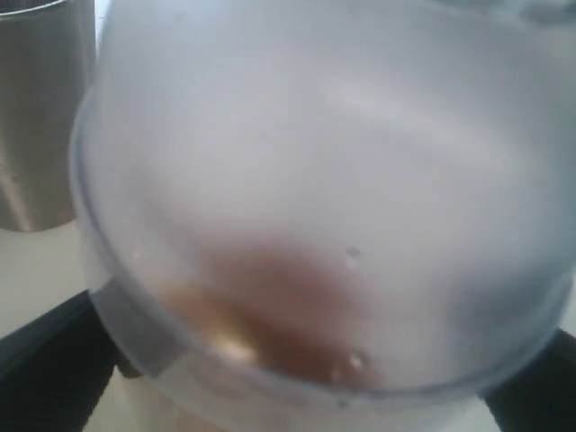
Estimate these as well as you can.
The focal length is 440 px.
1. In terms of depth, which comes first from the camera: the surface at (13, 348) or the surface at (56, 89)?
surface at (13, 348)
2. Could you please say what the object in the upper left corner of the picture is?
It looks like a shiny metal cup or tumbler.
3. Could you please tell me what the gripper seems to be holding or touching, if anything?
A translucent, rounded container
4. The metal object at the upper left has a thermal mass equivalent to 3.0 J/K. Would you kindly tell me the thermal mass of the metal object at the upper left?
3.0 J/K
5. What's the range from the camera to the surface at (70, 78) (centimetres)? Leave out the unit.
17.2
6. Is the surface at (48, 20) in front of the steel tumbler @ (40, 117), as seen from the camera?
Yes
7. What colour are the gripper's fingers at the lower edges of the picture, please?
Black
